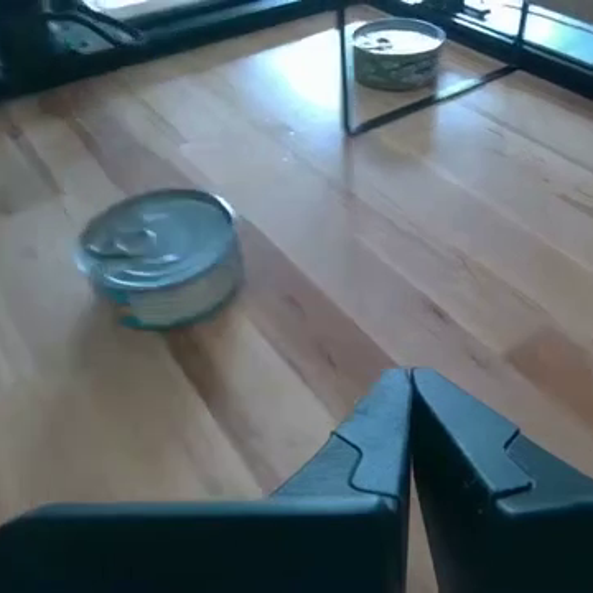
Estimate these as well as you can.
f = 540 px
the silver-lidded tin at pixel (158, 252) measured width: 0.08 metres
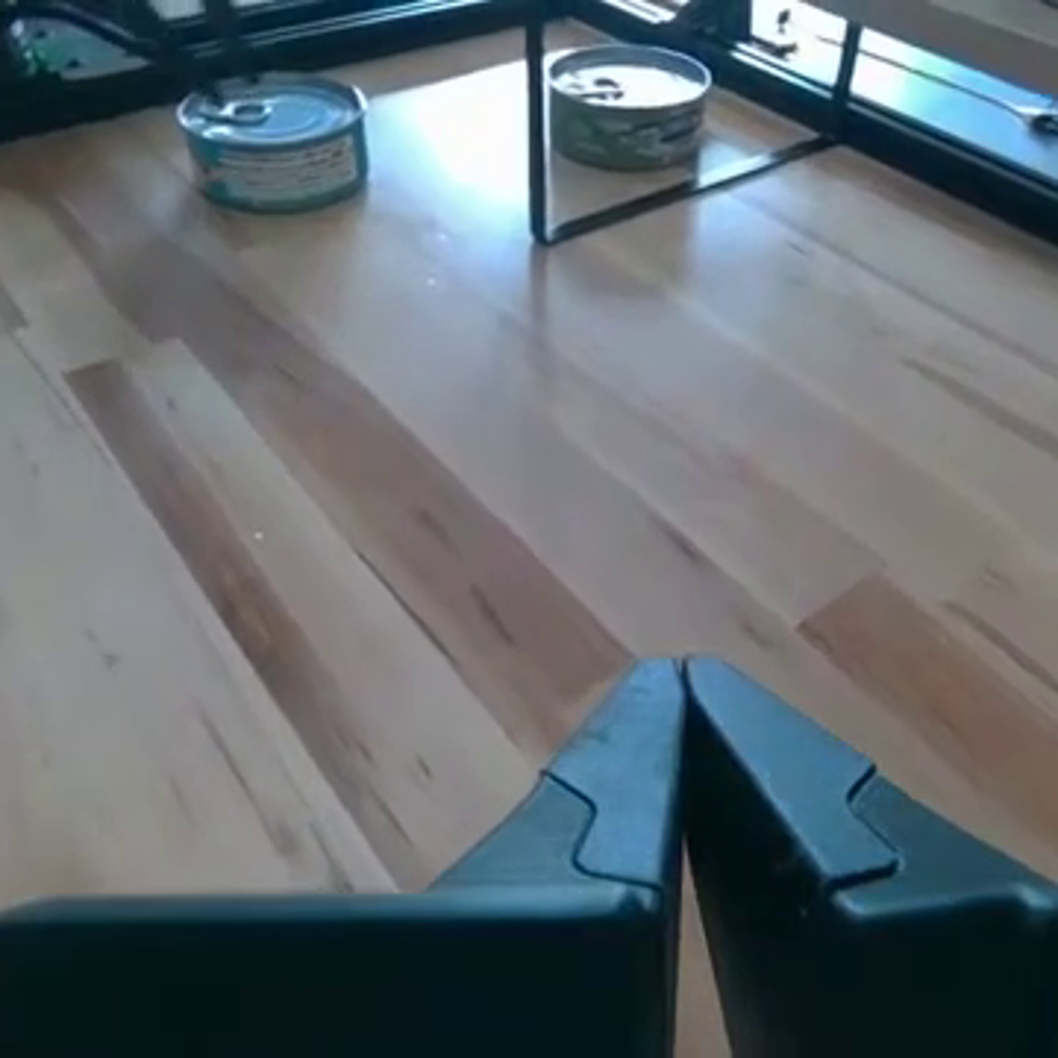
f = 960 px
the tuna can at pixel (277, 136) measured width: 0.08 metres
